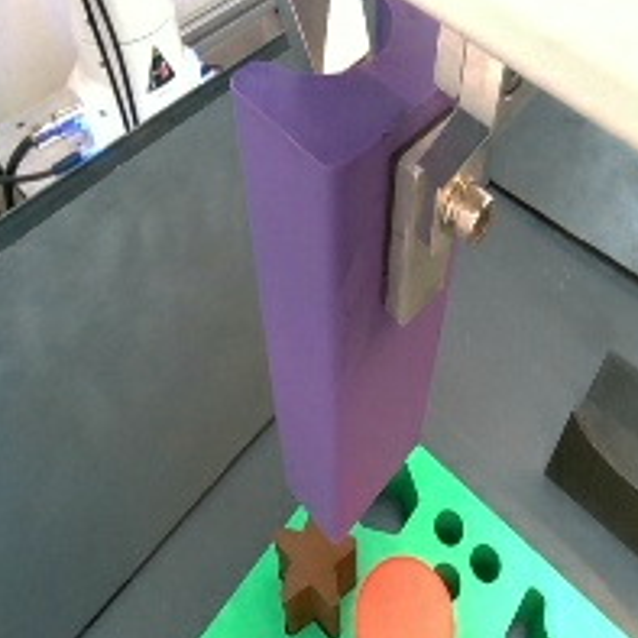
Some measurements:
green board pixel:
[561, 613]
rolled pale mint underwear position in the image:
Not in the image.
